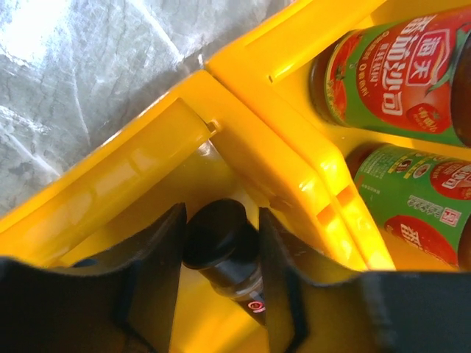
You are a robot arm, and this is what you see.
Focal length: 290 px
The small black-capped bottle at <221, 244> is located 0.022 metres from the end effector's fingertips.
